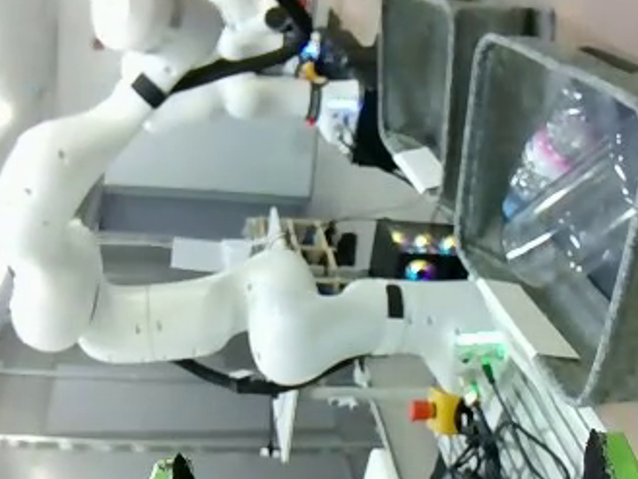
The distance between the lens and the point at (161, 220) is 5.72 m.
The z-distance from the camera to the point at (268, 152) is 5.73 m.
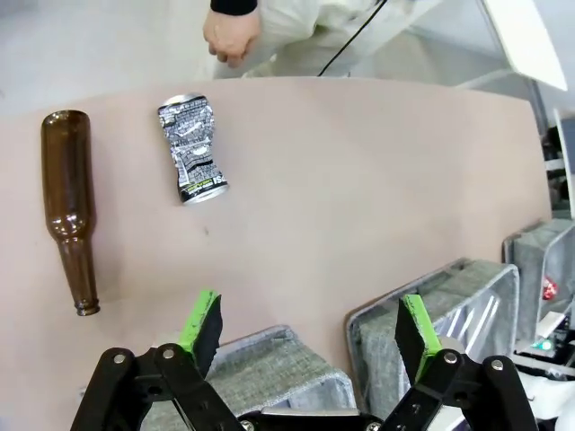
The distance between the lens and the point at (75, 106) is 0.28 m.
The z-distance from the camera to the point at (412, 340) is 0.11 m.
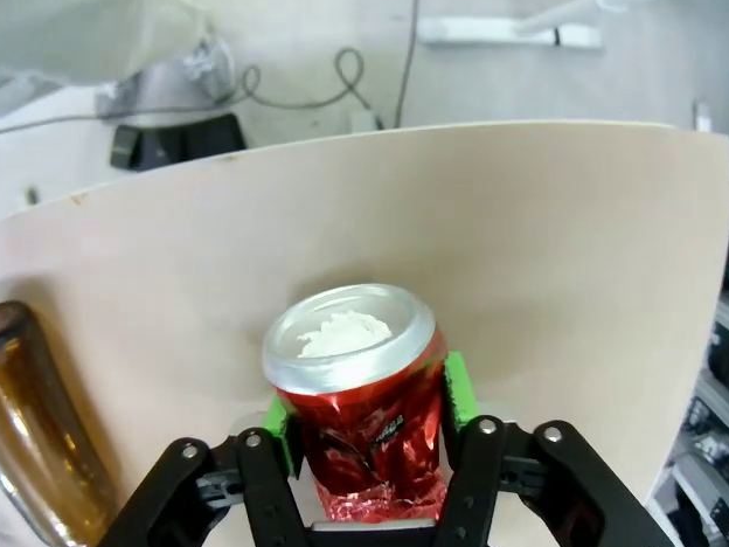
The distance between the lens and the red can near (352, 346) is 0.11 m.
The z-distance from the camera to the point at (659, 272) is 0.14 m.
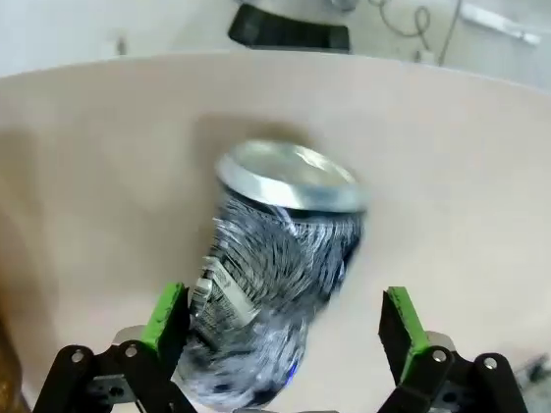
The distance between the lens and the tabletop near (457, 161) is 0.17 m.
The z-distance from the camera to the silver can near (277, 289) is 0.12 m.
